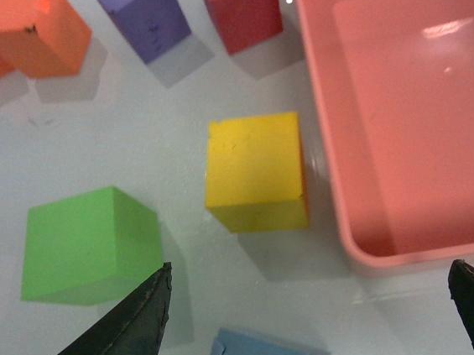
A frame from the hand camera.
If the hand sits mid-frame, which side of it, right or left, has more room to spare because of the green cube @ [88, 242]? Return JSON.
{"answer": "right"}

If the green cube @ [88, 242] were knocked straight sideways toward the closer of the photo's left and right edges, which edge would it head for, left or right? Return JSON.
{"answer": "left"}

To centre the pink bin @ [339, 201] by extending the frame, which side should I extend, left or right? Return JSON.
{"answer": "right"}

